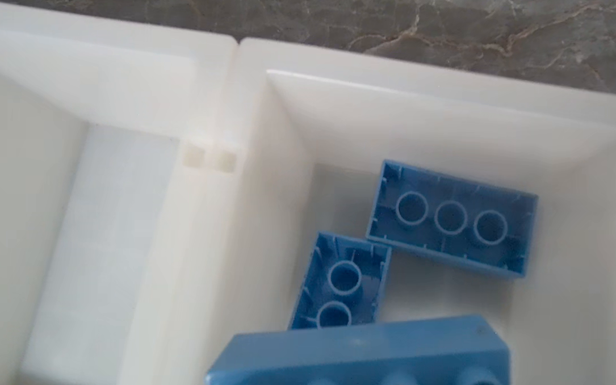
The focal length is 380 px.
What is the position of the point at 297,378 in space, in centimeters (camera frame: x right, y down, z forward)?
(-0.2, 3.3, 7.0)

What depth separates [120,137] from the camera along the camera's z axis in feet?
0.70

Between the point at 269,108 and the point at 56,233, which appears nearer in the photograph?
the point at 269,108

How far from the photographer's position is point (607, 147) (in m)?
0.10

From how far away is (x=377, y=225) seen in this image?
0.496ft

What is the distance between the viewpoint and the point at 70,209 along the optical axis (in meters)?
0.21

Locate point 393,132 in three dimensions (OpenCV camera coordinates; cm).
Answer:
(3.0, -1.9, 12.9)

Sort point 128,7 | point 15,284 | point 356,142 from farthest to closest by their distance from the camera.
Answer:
point 128,7, point 15,284, point 356,142

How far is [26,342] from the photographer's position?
19.9cm

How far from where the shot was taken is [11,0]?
25.0cm

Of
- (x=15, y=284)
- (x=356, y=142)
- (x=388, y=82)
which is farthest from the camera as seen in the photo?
(x=15, y=284)

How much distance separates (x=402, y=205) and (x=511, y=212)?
0.142 ft

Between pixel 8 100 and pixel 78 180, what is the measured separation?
4.5 cm

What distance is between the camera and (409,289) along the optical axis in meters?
0.16

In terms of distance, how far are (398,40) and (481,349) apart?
16.3 cm

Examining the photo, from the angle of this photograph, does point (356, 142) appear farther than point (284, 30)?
No

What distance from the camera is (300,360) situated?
0.07m

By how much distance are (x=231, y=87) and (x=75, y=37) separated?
0.05 metres

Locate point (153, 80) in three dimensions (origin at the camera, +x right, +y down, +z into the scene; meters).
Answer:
(-0.050, -0.035, 0.143)

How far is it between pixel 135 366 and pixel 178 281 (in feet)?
0.07

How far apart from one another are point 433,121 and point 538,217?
6.6cm

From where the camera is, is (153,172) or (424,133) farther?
(153,172)

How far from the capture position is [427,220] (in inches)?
5.76
